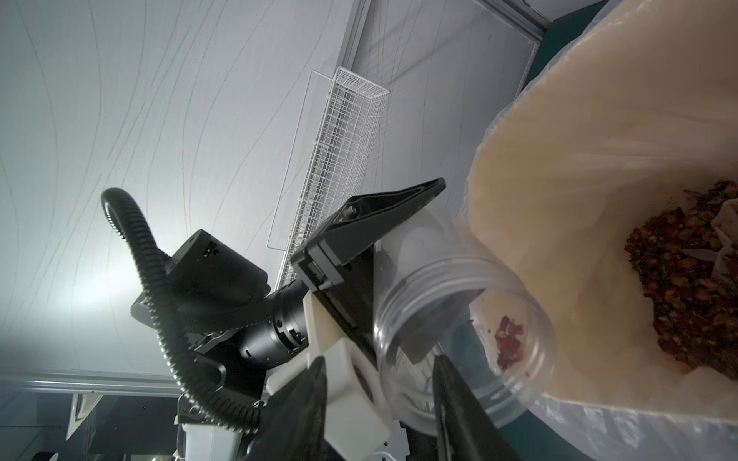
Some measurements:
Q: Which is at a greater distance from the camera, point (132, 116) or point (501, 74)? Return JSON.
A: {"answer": "point (501, 74)"}
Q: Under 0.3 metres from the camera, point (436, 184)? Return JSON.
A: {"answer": true}
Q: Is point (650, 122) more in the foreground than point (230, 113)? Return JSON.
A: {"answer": true}
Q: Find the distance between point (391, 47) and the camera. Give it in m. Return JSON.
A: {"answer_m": 0.523}
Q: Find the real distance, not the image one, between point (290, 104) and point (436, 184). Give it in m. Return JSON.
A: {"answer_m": 0.453}
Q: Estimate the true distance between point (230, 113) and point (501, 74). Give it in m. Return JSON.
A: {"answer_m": 0.592}
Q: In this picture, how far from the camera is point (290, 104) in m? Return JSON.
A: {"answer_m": 0.520}
